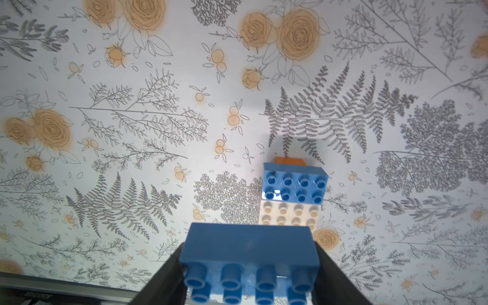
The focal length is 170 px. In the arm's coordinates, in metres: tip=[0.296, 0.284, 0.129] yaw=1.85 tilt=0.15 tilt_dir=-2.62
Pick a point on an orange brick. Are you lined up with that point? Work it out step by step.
Orange brick: pixel (283, 160)
Spot straight below the gripper: (247, 251)
Gap right in the image: about 0.038 m
Gap up in the image: about 0.008 m
Image right, in the arm's axes = (cos(yaw), sin(yaw)) = (cos(1.85), sin(1.85)) = (-0.276, 0.961)
Image up, in the arm's axes = (-sin(yaw), cos(yaw)) = (-0.961, -0.276)
Move = gap right * image right + gap up * image up = 0.038 * (-0.276, 0.961) + 0.008 * (-0.961, -0.276) = (-0.018, 0.034) m
New position = tip + move = (0.296, 0.284) + (-0.018, 0.034) = (0.278, 0.318) m
Distance to move = sqrt((-0.018)^2 + 0.034^2) = 0.038 m
Lined up (within 0.02 m)? 0.038 >= 0.02, so no
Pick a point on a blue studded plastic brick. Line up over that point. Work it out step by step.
Blue studded plastic brick: pixel (224, 264)
Spot straight below the gripper: (247, 251)
Gap right in the image: about -0.009 m
Gap up in the image: about 0.011 m (measured in the arm's xy plane; from this camera angle, the point appears below the landing spot)
Image right, in the arm's axes = (cos(yaw), sin(yaw)) = (cos(1.85), sin(1.85)) = (-0.276, 0.961)
Image up, in the arm's axes = (-sin(yaw), cos(yaw)) = (-0.961, -0.276)
Move = gap right * image right + gap up * image up = -0.009 * (-0.276, 0.961) + 0.011 * (-0.961, -0.276) = (-0.008, -0.012) m
New position = tip + move = (0.296, 0.284) + (-0.008, -0.012) = (0.288, 0.272) m
Distance to move = sqrt((-0.008)^2 + (-0.012)^2) = 0.014 m
Already lined up (within 0.02 m)? 0.014 < 0.02, so yes
